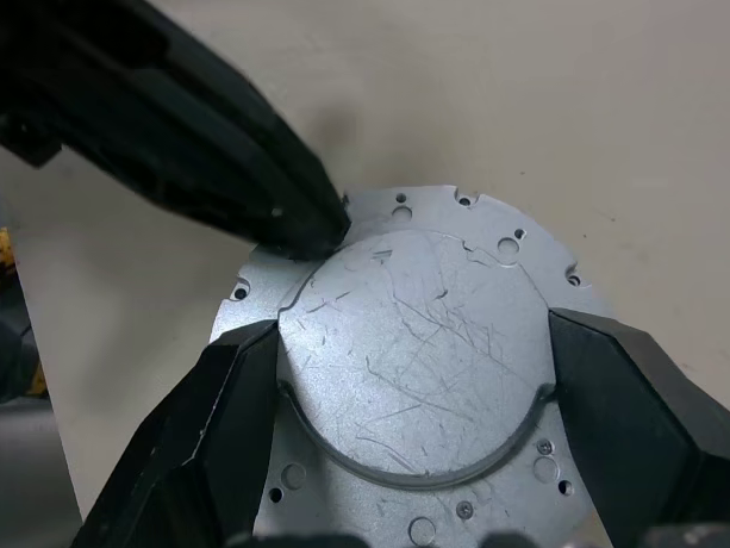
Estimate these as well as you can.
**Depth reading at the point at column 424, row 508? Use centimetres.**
8.8

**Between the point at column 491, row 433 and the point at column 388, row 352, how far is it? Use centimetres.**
2.6

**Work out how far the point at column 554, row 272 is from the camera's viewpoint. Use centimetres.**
10.5

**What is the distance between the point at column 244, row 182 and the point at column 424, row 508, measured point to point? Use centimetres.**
6.9

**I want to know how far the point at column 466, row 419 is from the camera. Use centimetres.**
9.2

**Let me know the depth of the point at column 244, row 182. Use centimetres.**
8.6

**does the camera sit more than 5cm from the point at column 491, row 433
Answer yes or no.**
yes

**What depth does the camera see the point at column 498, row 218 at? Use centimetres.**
11.0

